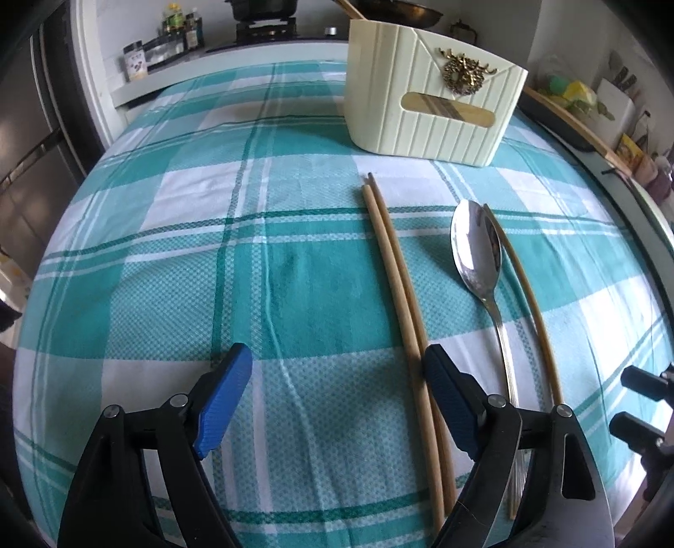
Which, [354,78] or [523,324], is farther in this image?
[354,78]

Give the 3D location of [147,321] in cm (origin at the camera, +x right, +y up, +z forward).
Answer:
(-10.9, -2.4, 12.2)

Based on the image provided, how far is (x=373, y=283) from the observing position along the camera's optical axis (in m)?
0.144

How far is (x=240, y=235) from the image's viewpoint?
0.157m

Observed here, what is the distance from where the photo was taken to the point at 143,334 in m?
0.117

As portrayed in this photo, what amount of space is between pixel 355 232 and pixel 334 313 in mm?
58

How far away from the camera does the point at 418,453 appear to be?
0.316 ft

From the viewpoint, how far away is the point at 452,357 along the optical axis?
12.3 centimetres

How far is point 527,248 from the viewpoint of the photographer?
0.170 metres

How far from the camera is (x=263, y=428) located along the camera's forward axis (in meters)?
0.100

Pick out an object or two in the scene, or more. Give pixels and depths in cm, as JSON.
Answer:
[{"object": "single chopstick", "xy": [527, 296], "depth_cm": 14.2}, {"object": "steel spoon", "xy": [478, 253], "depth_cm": 14.4}, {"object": "cream utensil holder", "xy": [429, 92], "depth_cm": 16.2}]

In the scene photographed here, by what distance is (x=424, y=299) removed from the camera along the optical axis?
0.141m

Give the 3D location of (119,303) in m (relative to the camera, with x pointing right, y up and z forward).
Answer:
(-0.138, -0.016, 0.124)

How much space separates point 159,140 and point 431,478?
1.329ft

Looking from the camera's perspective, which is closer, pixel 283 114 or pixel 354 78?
pixel 354 78

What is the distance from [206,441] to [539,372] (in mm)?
173

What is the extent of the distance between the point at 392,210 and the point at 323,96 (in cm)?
25.1

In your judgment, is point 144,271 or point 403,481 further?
point 144,271
